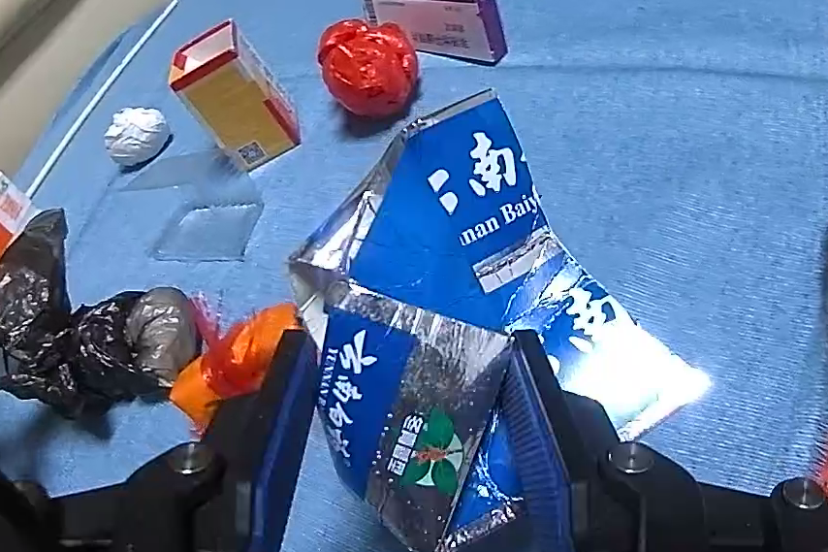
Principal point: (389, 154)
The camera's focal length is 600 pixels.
Q: Where in 3D space is the red ball, relative to the camera? Use the camera axes x right, y down, z forward and give the answer in cm.
A: -1.8, -6.5, 32.0
